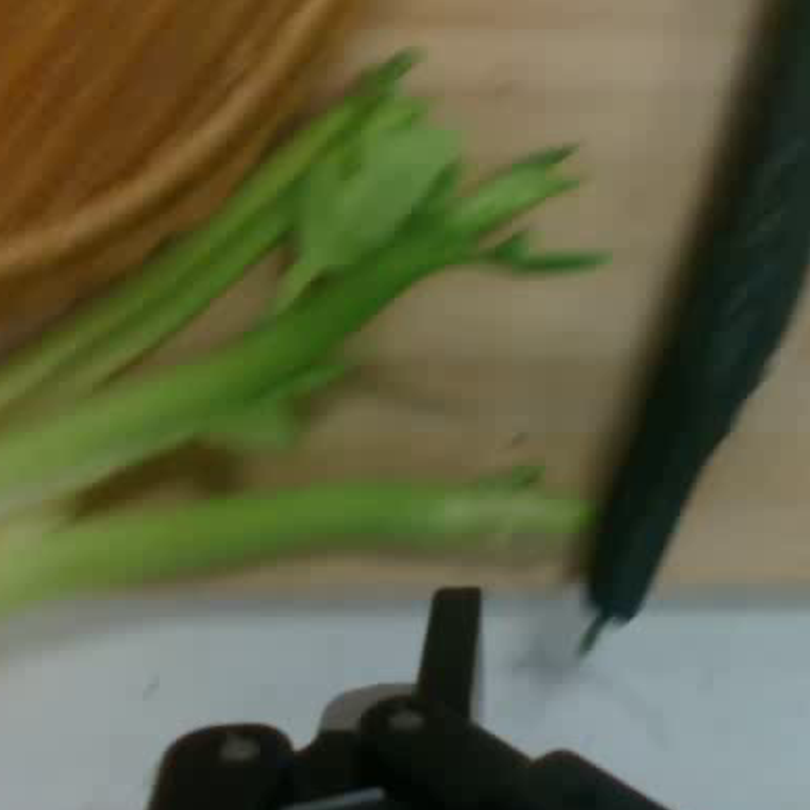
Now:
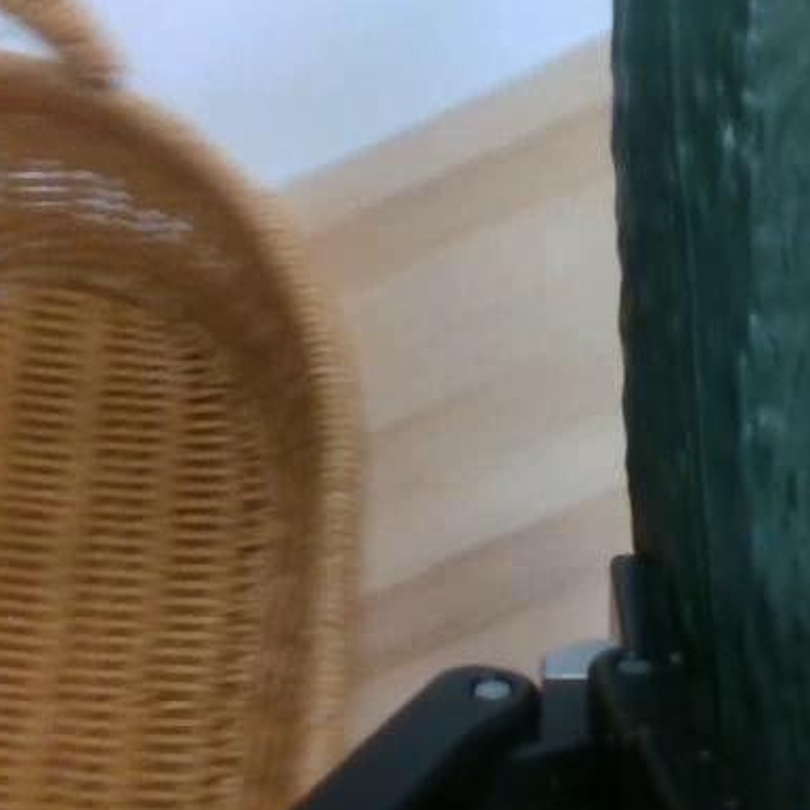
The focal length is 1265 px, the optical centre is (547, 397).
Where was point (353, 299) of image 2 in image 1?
out of view
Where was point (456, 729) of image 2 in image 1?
on the gripper
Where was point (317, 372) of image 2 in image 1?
out of view
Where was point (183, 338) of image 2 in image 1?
out of view
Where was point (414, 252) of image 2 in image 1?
out of view
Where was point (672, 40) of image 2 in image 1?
out of view
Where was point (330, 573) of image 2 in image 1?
out of view
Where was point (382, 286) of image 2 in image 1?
out of view
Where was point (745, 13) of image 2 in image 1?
out of view
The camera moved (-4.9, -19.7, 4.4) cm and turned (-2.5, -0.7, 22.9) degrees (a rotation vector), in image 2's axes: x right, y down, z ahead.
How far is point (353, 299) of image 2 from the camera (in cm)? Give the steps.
Match in image 1: out of view, so can't triangulate
Estimated depth ≈ 41.1 cm
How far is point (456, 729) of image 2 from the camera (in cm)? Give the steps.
Match in image 1: it moves with the camera, so can't triangulate
Estimated depth ≈ 12.3 cm
